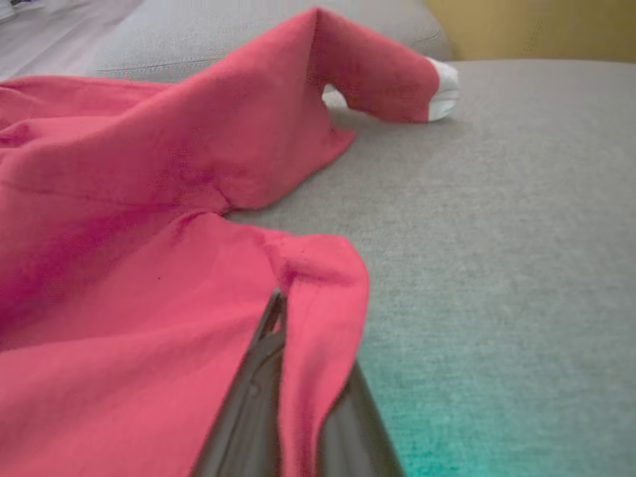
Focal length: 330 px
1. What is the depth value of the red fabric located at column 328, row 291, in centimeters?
Around 8.5 cm.
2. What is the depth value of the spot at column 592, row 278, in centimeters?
Around 12.7 cm.
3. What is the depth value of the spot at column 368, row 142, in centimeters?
Around 19.0 cm.
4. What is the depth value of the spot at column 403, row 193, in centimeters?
Around 15.9 cm.
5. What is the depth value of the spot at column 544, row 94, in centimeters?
Around 23.9 cm.
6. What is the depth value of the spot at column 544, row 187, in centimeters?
Around 16.3 cm.
